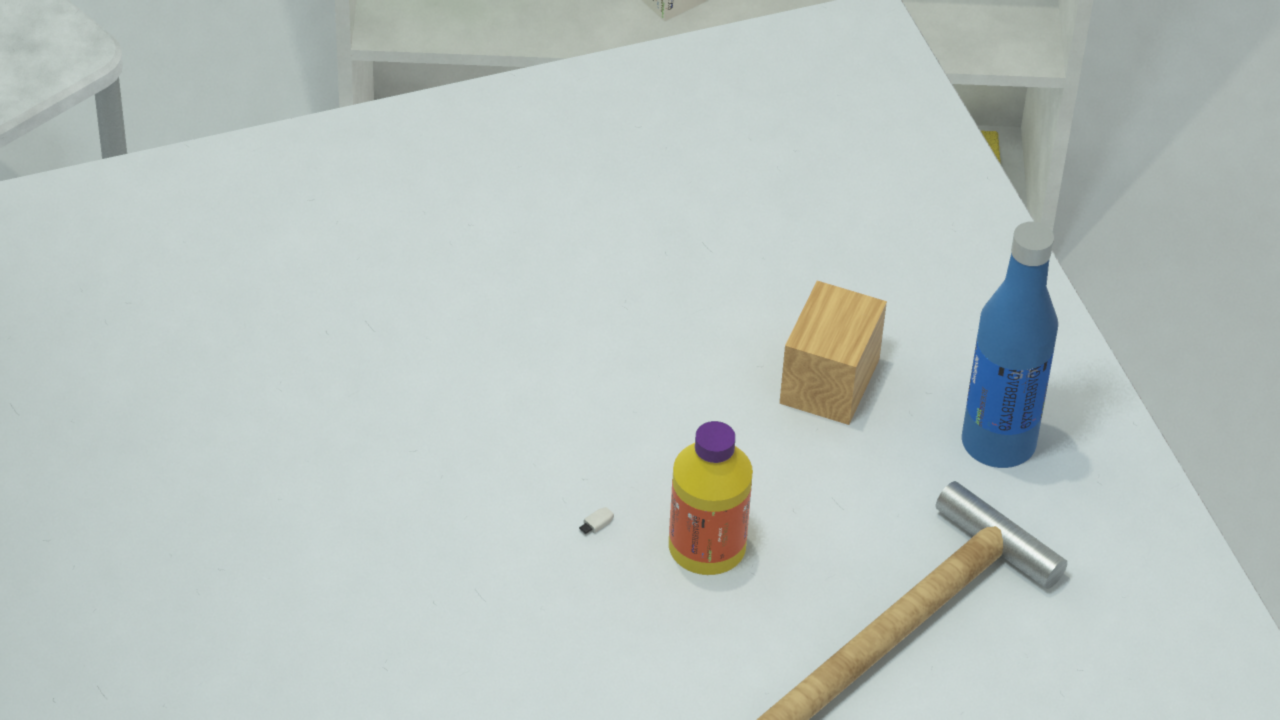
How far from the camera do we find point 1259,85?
4328mm

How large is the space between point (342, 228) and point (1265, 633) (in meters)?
0.828

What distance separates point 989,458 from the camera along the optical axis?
8.780ft

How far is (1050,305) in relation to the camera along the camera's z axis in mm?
2578

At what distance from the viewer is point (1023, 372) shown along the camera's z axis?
2.599 metres

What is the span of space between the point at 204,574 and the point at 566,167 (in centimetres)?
52.3

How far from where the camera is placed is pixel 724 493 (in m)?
2.533

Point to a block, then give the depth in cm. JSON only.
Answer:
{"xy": [832, 352], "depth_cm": 266.5}

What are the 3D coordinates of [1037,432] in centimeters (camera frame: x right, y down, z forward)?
(31.2, 5.7, 267.4)

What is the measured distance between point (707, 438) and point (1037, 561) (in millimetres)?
277

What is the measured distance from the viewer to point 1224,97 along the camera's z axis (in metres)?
4.310

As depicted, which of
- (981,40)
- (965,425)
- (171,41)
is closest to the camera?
(965,425)

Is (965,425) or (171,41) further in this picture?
(171,41)

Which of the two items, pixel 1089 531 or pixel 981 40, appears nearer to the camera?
pixel 1089 531

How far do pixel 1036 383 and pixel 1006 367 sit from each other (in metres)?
0.033

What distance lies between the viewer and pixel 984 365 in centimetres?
261.1

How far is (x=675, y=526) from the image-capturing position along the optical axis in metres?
2.580

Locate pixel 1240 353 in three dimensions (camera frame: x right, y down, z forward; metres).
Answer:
(0.708, -0.008, 4.013)
